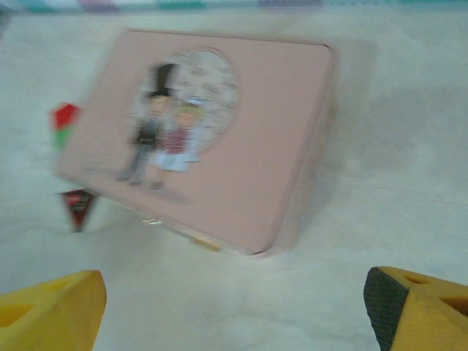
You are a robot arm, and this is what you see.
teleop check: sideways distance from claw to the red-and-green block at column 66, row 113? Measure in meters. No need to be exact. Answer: 0.23 meters left.
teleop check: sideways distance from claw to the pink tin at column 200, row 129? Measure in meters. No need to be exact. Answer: 0.03 meters left.
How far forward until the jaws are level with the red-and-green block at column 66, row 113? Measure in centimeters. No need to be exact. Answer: 32 centimeters.
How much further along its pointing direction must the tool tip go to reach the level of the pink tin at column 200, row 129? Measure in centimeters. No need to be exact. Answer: 17 centimeters.
